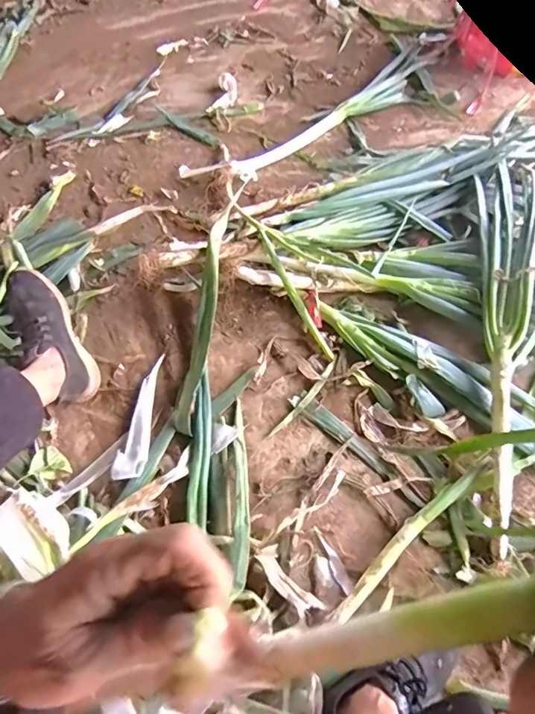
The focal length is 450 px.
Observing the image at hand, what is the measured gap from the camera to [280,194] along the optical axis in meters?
1.10

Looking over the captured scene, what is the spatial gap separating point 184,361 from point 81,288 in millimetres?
286

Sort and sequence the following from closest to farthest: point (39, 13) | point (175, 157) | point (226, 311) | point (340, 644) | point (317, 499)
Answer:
point (340, 644), point (317, 499), point (226, 311), point (175, 157), point (39, 13)

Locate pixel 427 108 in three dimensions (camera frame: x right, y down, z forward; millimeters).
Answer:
(459, -714, 1306)

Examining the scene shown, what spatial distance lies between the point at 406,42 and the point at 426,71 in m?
0.20

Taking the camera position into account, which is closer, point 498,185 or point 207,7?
point 498,185

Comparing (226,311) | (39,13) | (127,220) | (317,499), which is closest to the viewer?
(317,499)

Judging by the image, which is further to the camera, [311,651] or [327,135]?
[327,135]

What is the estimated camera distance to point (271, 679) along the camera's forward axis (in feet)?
0.74

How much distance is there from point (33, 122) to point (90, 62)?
0.35 metres

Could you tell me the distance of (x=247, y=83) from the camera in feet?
4.53

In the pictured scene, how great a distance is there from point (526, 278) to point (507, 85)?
0.88 meters

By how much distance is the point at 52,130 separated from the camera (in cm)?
122.3

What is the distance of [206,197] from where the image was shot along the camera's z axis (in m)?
1.10

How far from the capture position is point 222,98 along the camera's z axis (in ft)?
4.29

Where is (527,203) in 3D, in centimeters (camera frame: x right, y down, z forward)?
(56.0, -32.9, 97.8)

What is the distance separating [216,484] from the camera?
2.451 ft

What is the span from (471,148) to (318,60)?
0.64m

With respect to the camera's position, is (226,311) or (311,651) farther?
(226,311)

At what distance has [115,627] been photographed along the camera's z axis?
19.3 centimetres

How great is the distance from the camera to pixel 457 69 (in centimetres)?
139.8

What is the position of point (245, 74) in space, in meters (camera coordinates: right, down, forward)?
(-0.068, -0.877, 1.411)

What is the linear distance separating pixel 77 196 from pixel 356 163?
702 millimetres
